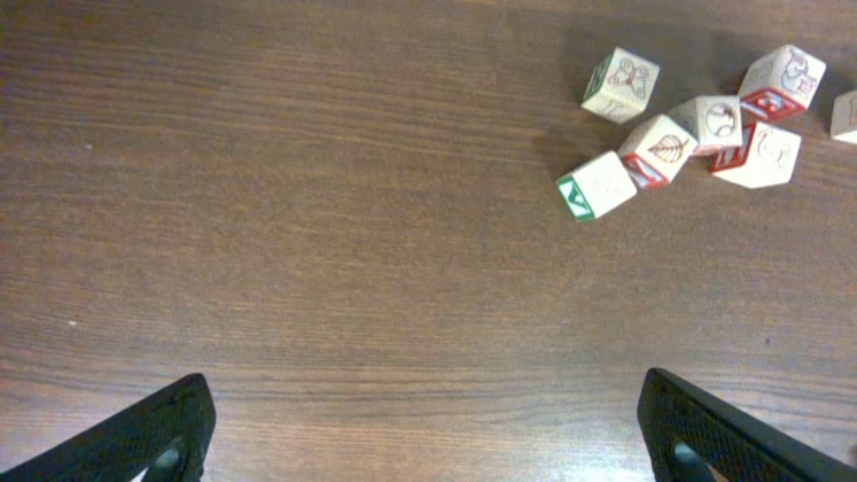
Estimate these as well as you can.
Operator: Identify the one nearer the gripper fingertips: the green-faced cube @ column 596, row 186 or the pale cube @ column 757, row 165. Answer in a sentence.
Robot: Go with the green-faced cube.
